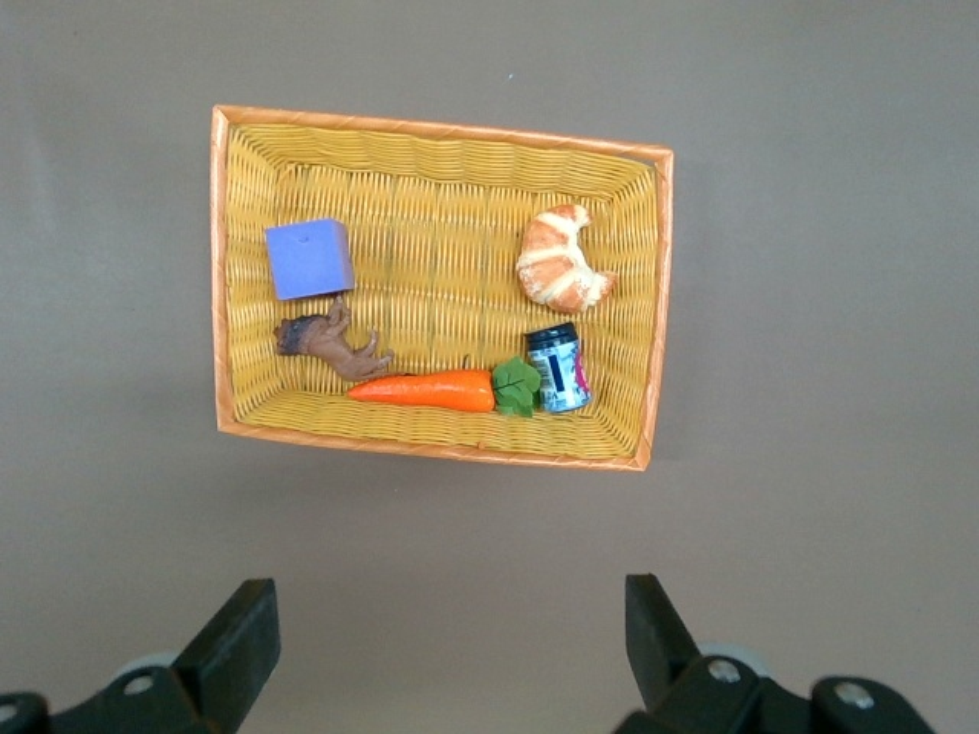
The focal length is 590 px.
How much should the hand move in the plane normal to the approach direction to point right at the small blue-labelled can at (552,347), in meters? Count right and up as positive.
(0.068, 0.036)

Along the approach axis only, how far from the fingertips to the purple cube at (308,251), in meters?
0.352

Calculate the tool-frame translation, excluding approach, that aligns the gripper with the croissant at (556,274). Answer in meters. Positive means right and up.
(0.069, 0.101)

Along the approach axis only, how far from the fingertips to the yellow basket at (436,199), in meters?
0.411

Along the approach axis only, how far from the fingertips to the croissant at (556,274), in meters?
0.372

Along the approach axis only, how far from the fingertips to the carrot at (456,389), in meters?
0.389

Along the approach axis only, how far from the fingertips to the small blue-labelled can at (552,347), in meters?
0.377

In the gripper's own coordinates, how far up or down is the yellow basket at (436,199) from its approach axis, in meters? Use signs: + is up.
0.172

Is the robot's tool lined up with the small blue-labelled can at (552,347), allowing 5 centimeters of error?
no

